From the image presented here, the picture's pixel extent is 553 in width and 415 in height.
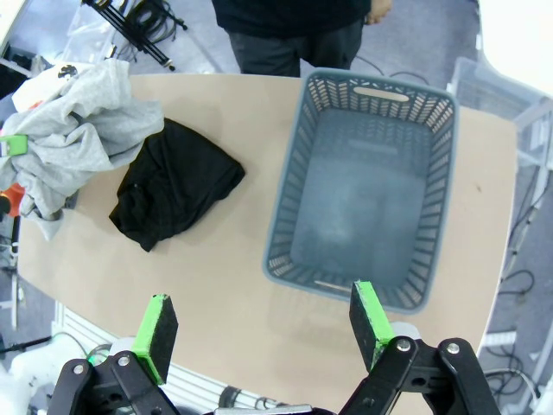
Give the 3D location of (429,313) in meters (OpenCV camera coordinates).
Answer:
(0.255, 0.162, 0.469)

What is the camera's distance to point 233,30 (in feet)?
2.120

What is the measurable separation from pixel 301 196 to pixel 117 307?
471mm

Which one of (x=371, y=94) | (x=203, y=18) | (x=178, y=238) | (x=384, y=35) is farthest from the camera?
(x=203, y=18)

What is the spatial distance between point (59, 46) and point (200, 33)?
1.546 m

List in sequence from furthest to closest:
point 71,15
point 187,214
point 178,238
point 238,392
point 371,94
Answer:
1. point 71,15
2. point 238,392
3. point 178,238
4. point 187,214
5. point 371,94

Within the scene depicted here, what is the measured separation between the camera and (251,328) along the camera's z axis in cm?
54.2

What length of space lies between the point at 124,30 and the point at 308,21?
1.143 meters

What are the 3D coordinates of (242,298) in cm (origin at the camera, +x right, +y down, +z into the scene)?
(-6.2, 14.7, 54.9)

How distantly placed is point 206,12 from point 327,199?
172.2cm

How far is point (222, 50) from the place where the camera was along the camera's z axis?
5.137ft

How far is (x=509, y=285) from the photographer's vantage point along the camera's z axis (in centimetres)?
117.1

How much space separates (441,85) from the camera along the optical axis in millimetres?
1289

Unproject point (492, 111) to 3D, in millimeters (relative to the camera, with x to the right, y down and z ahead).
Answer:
(1006, -490, 1168)

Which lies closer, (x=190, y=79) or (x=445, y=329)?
(x=445, y=329)

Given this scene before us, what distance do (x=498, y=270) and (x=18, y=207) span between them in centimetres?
93.7

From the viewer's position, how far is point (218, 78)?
0.585 metres

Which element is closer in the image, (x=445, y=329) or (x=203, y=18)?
(x=445, y=329)

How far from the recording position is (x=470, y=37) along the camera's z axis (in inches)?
49.28

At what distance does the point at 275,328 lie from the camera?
53.2 cm

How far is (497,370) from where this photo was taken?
3.753 feet

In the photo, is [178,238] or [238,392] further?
[238,392]

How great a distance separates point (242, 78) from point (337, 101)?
20.2 centimetres
